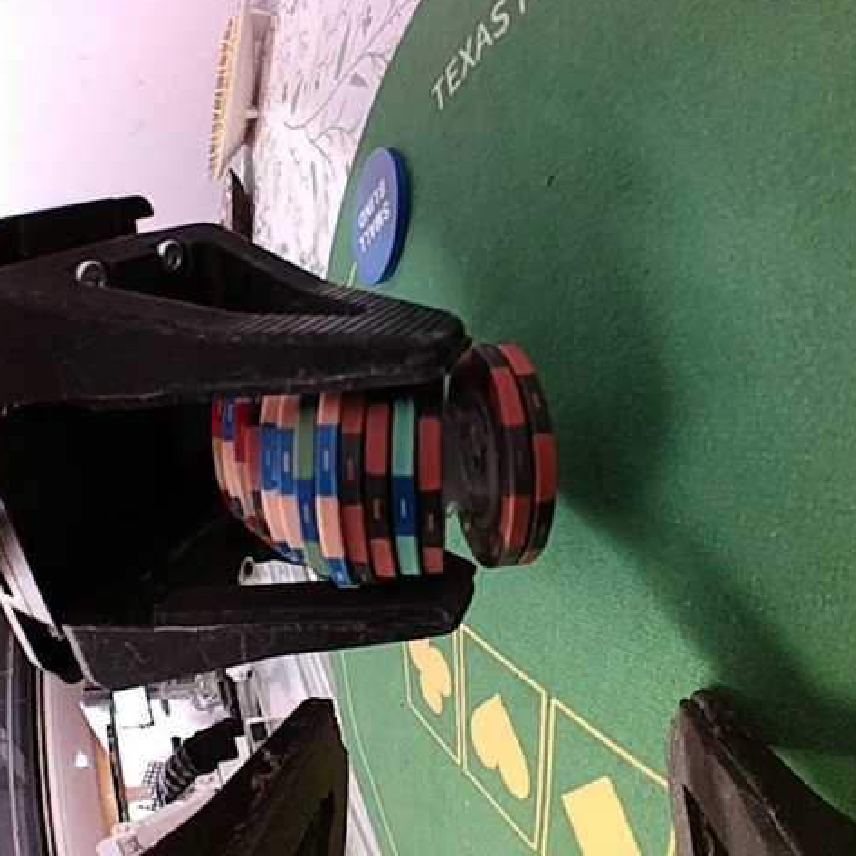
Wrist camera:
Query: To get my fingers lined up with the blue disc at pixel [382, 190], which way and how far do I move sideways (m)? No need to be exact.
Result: Around 0.04 metres to the left.
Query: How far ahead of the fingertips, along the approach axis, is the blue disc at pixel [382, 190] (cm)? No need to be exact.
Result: Roughly 14 centimetres.
